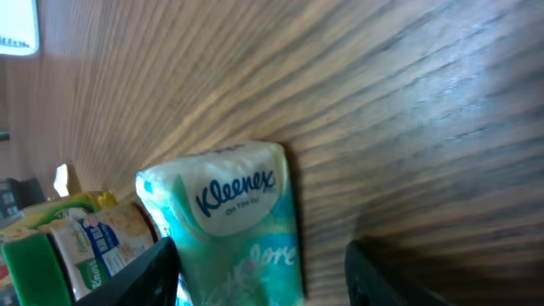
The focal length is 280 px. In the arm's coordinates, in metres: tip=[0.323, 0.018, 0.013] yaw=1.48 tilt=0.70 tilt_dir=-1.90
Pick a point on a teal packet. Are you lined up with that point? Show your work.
Teal packet: pixel (216, 194)
Spot straight below the gripper: (293, 234)
Gap right in the image ≈ -0.015 m
Gap up in the image ≈ 0.021 m
Image right, in the arm's axes = (cos(yaw), sin(yaw)) = (cos(1.48), sin(1.48)) = (0.091, 0.996)
Image up, in the arm's axes = (-sin(yaw), cos(yaw)) = (-0.996, 0.091)
Move = gap right × image right + gap up × image up = -0.015 × (0.091, 0.996) + 0.021 × (-0.996, 0.091) = (-0.022, -0.013) m
Goal = tip + move = (0.323, 0.018) + (-0.022, -0.013) = (0.301, 0.005) m
Length of the move = √((-0.022)² + (-0.013)²) = 0.026 m
Lined up (within 0.02 m)? 0.026 ≥ 0.02, so no
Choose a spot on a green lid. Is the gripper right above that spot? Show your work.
Green lid: pixel (40, 284)
Spot straight below the gripper: (293, 234)
Gap right in the image ≈ -0.144 m
Gap up in the image ≈ -0.065 m
Image right, in the arm's axes = (cos(yaw), sin(yaw)) = (cos(1.48), sin(1.48)) = (0.091, 0.996)
Image up, in the arm's axes = (-sin(yaw), cos(yaw)) = (-0.996, 0.091)
Move = gap right × image right + gap up × image up = -0.144 × (0.091, 0.996) + (-0.065) × (-0.996, 0.091) = (0.052, -0.149) m
Goal = tip + move = (0.323, 0.018) + (0.052, -0.149) = (0.375, -0.131) m
Length of the move = √(0.052² + (-0.149)²) = 0.158 m
Lined up (within 0.02 m)? 0.158 ≥ 0.02, so no
